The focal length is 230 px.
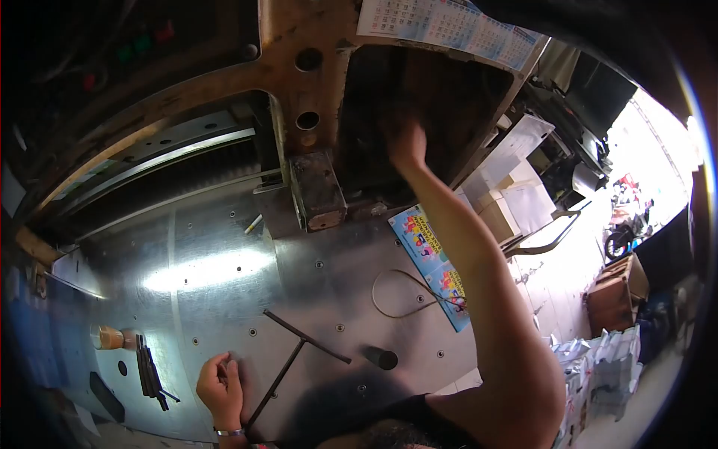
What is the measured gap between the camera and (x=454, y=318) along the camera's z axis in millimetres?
443

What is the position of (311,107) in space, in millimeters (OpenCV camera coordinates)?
(-53, -152, 269)

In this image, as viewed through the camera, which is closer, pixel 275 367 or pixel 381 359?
pixel 381 359

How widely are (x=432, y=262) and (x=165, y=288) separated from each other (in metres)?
0.61

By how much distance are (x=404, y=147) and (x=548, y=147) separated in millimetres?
1311

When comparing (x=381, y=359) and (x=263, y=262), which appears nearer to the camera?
(x=381, y=359)

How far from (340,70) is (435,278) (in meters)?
0.44

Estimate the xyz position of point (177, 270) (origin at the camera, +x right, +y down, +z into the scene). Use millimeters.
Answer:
(-393, 102, 403)

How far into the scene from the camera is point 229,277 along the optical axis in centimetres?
42.4

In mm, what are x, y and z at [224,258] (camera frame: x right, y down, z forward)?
(-273, 73, 438)

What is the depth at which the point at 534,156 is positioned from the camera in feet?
3.65

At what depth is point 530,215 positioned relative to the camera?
2.468 ft

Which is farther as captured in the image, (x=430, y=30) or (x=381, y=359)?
(x=381, y=359)

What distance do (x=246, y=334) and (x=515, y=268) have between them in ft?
5.51

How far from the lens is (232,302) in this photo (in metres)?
0.41

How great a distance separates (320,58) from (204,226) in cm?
43.9

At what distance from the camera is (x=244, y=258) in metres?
0.45

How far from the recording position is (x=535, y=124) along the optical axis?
0.34 metres

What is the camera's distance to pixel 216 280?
416 mm

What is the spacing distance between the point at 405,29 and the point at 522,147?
1.380ft

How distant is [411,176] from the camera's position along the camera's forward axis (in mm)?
400

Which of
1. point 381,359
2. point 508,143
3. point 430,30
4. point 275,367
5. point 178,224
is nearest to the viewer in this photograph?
point 430,30

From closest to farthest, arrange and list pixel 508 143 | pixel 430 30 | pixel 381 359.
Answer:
1. pixel 430 30
2. pixel 381 359
3. pixel 508 143
